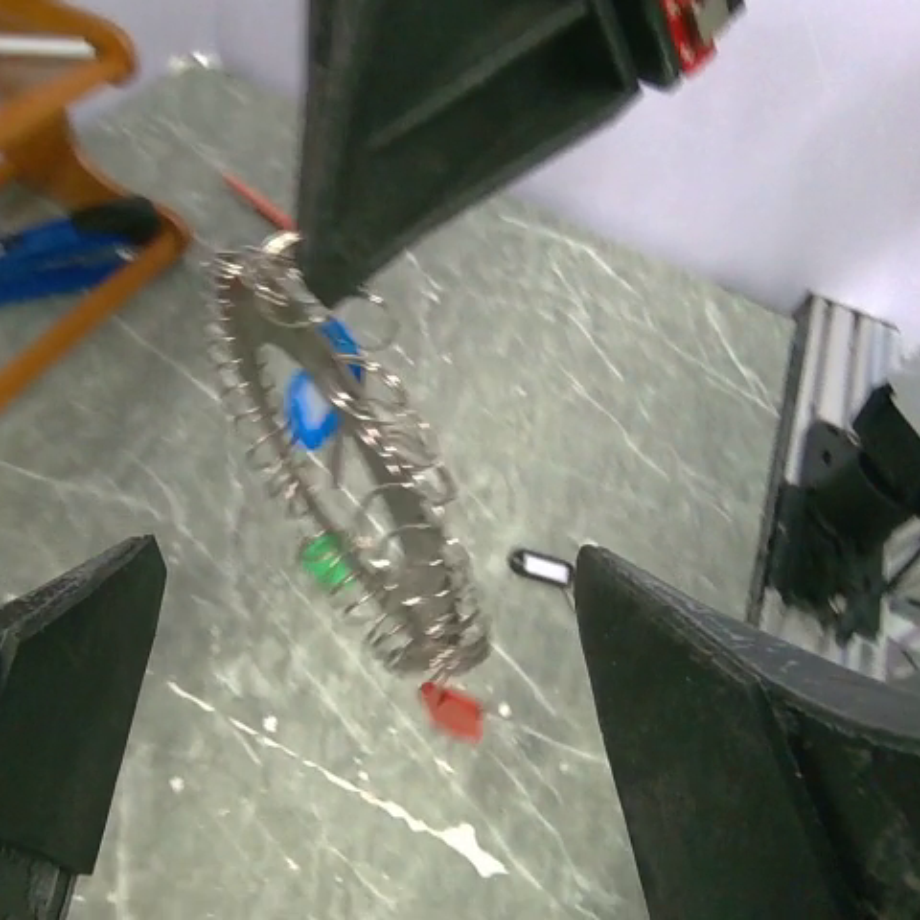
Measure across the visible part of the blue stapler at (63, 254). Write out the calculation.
Real size ≈ 5.5 cm
Endpoints: (52, 220), (76, 291)
Size in pixels = √((76 − 52)² + (291 − 220)²) = 75 px
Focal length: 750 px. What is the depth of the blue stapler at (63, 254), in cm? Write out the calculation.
Distance = focal length × real size ÷ size in pixels = 750 × 5.5 ÷ 75 = 55.0 cm
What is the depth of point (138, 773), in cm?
40.5
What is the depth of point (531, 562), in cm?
52.0
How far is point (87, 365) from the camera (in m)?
0.562
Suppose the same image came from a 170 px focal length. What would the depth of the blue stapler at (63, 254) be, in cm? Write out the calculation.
Distance = focal length × real size ÷ size in pixels = 170 × 5.5 ÷ 75 = 12.5 cm
